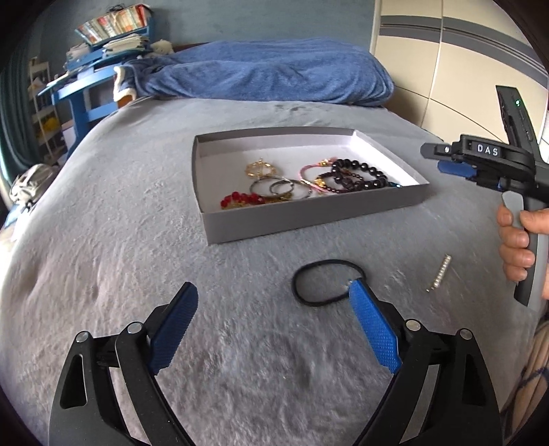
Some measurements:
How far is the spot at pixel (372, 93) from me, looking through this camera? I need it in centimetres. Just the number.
80.4

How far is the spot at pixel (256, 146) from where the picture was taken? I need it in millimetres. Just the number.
316

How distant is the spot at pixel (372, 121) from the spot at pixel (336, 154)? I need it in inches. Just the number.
18.1

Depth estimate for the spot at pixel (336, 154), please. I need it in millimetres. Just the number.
332

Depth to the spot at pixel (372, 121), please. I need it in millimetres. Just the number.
630

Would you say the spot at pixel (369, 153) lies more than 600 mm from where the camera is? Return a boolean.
False

